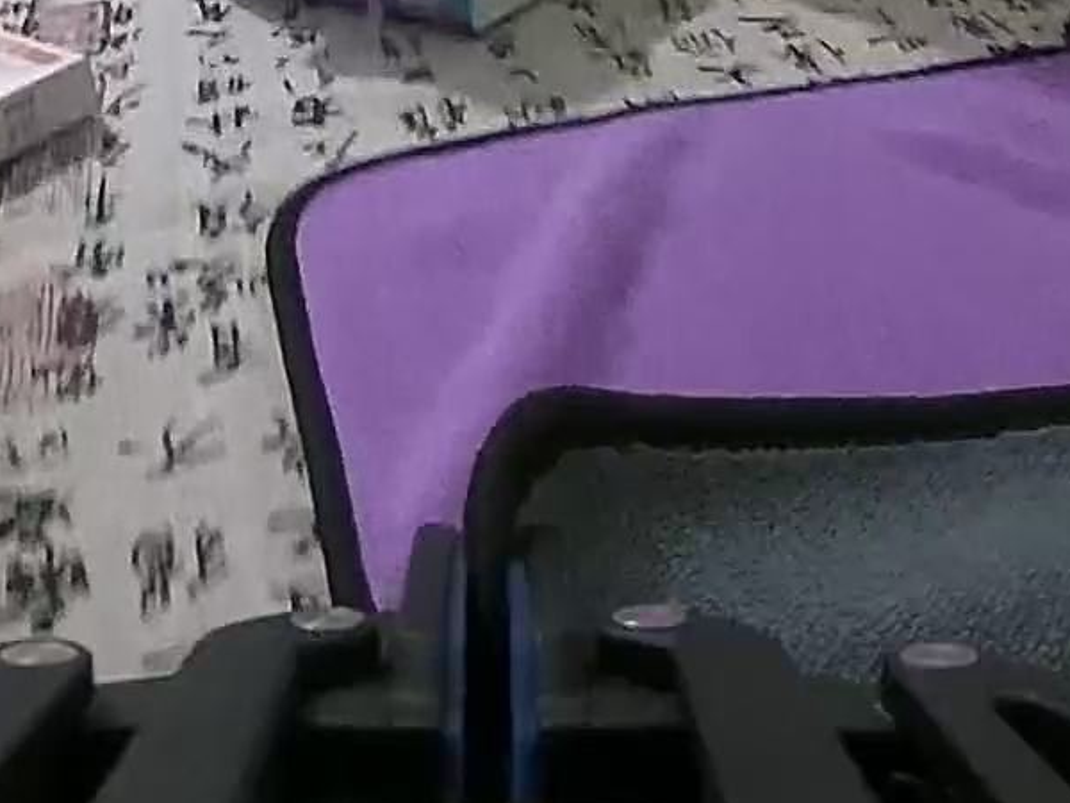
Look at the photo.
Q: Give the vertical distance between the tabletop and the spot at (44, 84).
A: approximately 0.7 inches
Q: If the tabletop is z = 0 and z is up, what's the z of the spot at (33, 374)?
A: approximately 0.0 inches
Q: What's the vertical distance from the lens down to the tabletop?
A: approximately 7.2 inches
